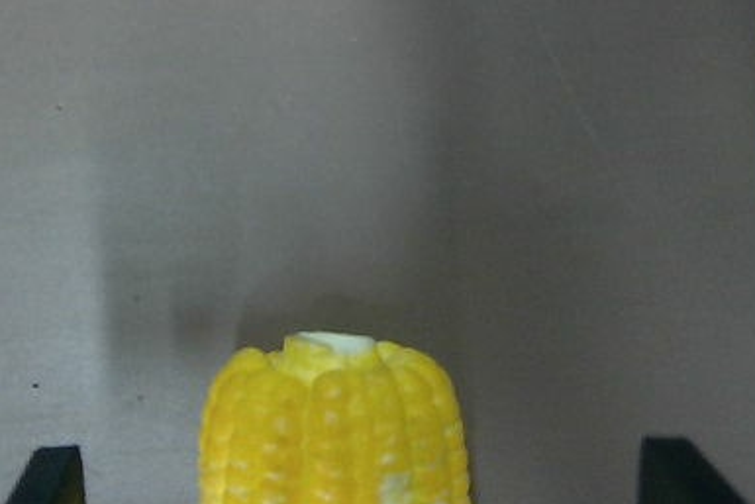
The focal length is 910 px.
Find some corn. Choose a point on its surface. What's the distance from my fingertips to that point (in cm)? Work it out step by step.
Where the fingertips would meet: at (354, 464), depth ≈ 16.0 cm
Corn: at (332, 444), depth ≈ 15.5 cm
Forward = object depth - fingertip depth = 15.5 - 16.0 = -0.5 cm
Right of the fingertips ≈ -0.4 cm
Down from the fingertips ≈ -0.5 cm
Distance = √(forward² + right² + down²) = √((-0.5)² + (-0.4)² + (-0.5)²) = 0.8 cm
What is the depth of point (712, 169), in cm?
20.2
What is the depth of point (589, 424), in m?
0.200
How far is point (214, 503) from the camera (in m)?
0.163
